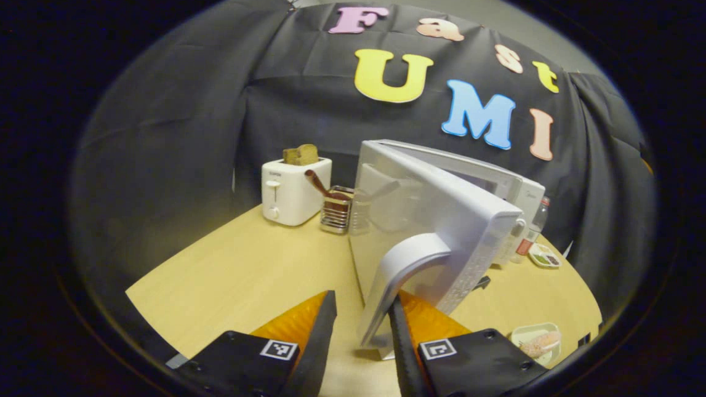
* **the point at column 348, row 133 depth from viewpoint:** 32.8 in
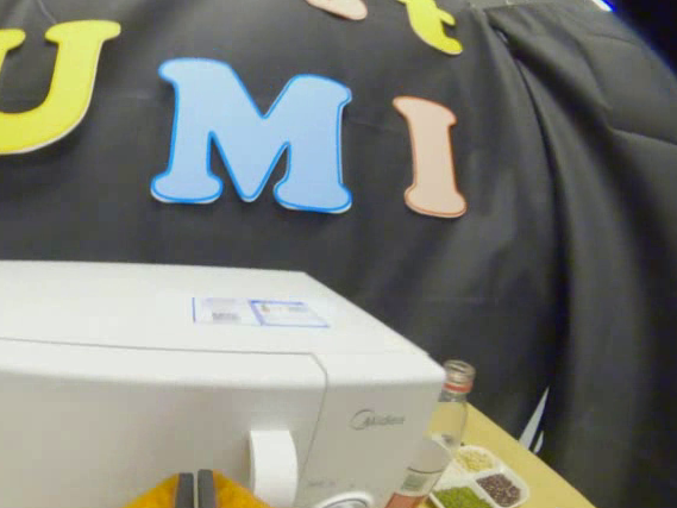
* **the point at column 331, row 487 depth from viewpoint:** 7.7 in
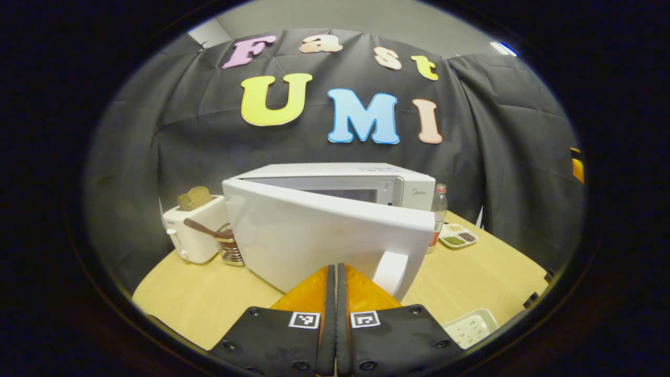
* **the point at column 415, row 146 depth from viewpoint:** 31.8 in
